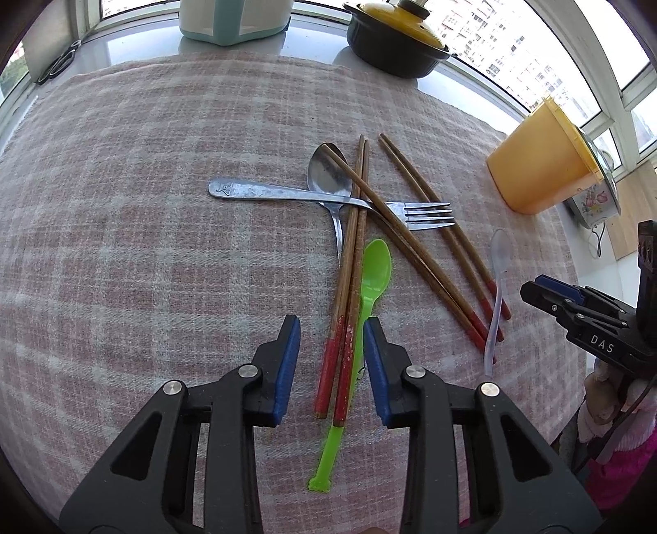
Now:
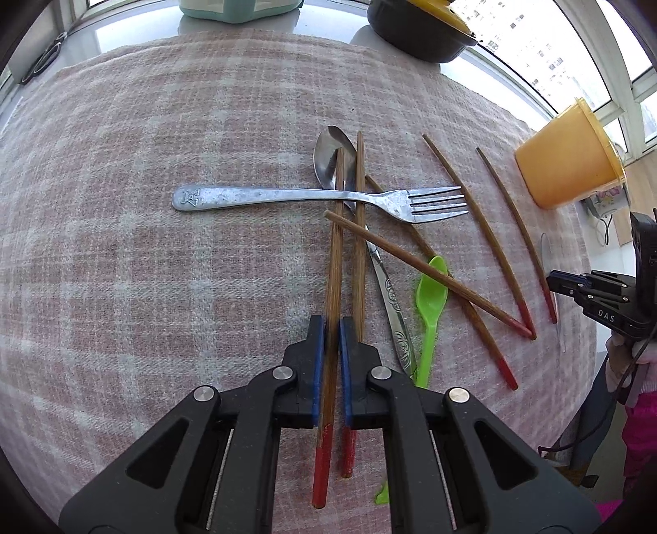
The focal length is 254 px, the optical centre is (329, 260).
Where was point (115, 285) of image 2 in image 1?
[100, 249]
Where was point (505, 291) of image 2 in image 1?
[465, 285]
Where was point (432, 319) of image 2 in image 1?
[370, 300]
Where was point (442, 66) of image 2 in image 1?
[418, 81]
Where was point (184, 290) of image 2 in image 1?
[152, 256]
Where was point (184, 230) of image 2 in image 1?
[158, 210]
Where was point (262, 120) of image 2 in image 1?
[233, 127]
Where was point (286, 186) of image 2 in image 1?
[243, 179]
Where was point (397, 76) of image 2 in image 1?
[364, 90]
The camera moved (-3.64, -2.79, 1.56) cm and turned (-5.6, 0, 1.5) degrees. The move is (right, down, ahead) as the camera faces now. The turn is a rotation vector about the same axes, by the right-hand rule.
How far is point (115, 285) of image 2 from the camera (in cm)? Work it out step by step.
Same point in image 1: (100, 249)
Lens distortion: too large to triangulate
Depth ~ 10.0 cm
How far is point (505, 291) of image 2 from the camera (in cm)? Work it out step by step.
Same point in image 1: (465, 285)
Lens distortion: too large to triangulate
Depth ~ 18.2 cm
